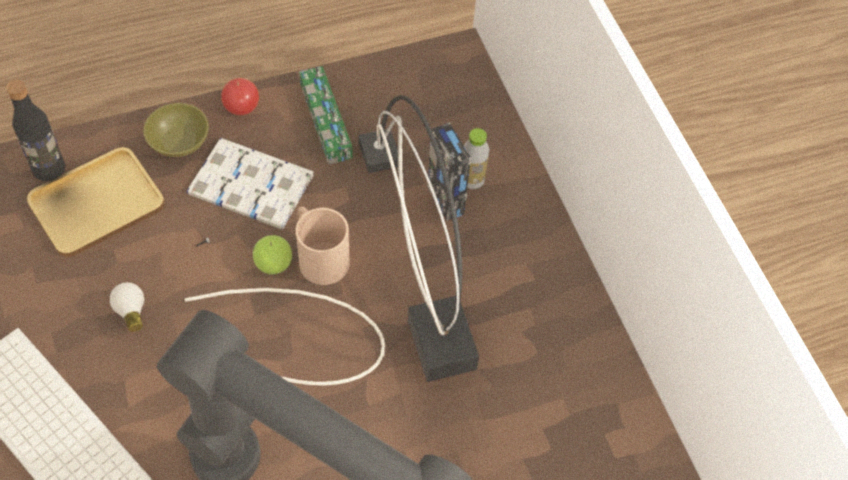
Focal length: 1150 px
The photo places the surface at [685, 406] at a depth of 1.8 meters.
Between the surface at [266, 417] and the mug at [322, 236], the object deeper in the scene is the mug at [322, 236].
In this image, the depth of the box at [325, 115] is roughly 2.1 meters.
